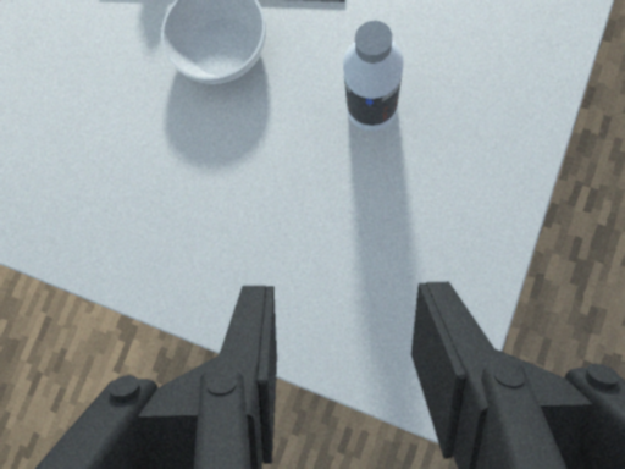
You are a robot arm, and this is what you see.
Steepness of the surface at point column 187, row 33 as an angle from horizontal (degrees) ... 43
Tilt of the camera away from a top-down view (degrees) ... 11
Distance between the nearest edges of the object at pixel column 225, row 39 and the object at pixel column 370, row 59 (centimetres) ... 9.9
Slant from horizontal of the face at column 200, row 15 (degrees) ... 46
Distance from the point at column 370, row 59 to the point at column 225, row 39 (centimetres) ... 22.3
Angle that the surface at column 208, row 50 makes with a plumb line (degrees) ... 90
